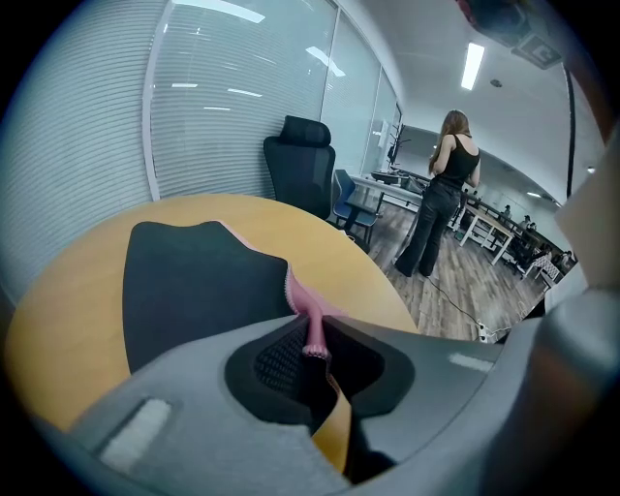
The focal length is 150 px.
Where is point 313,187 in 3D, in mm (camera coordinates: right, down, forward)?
(10, -412, 998)

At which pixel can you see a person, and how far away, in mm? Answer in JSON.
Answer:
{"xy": [441, 203], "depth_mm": 1043}

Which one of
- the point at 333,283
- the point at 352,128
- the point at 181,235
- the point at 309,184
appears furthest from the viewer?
the point at 352,128

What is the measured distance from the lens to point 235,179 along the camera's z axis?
0.737 meters

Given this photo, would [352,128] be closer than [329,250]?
No

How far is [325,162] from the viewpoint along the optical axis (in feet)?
3.256

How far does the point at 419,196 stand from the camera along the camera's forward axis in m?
1.266

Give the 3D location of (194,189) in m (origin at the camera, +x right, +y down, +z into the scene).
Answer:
(-0.583, -0.277, 0.582)

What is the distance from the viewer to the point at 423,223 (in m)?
1.172

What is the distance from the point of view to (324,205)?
1101 mm

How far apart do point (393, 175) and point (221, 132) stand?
5.255 ft

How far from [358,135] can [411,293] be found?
187.4cm

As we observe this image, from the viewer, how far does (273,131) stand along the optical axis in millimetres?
754

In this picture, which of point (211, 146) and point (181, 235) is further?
point (211, 146)

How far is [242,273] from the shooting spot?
202mm

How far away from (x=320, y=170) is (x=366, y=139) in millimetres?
1336

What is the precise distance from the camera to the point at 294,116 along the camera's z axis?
0.735m

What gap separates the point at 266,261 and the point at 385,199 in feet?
14.941
